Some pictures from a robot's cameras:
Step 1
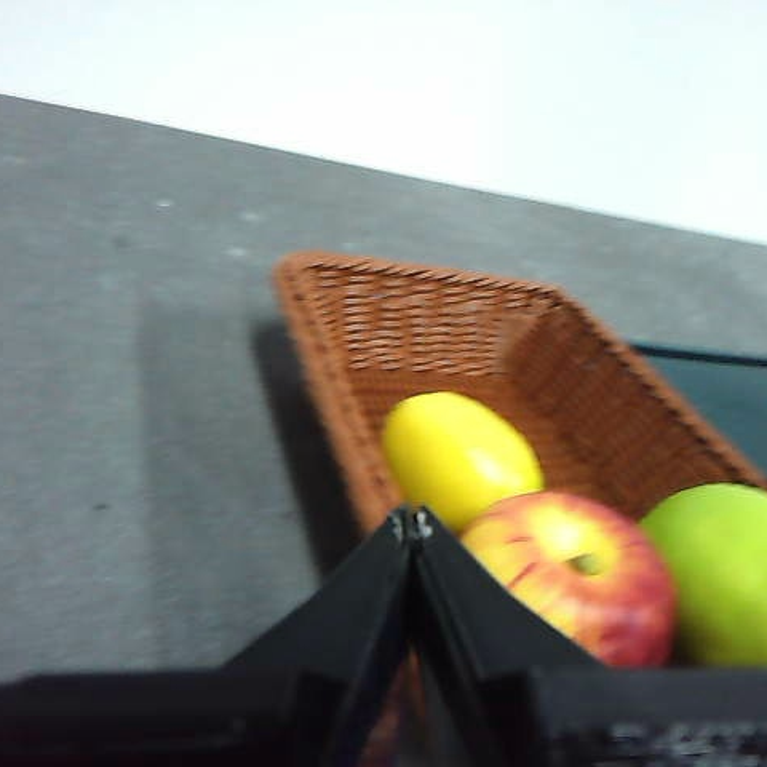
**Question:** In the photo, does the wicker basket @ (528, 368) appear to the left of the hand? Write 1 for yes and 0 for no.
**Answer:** 0

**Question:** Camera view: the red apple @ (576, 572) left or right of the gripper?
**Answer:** right

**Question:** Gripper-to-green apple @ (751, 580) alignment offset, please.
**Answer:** right 11.0 cm and down 7.2 cm

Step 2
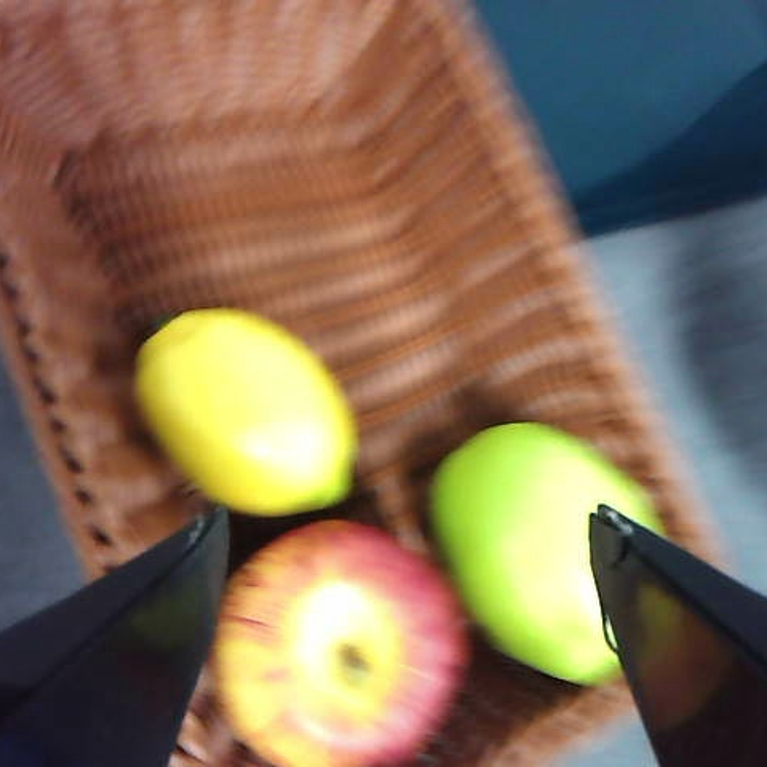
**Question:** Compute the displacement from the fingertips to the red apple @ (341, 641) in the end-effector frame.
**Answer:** left 2.1 cm, down 7.0 cm and forward 6.3 cm

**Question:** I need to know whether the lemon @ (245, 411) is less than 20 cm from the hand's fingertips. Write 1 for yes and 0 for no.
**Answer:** 1

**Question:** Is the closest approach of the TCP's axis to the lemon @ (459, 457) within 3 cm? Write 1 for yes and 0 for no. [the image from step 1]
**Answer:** 0

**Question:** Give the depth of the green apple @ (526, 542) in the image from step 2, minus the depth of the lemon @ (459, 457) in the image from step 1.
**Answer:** -4.8 cm

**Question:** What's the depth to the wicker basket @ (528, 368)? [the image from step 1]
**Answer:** 45.0 cm

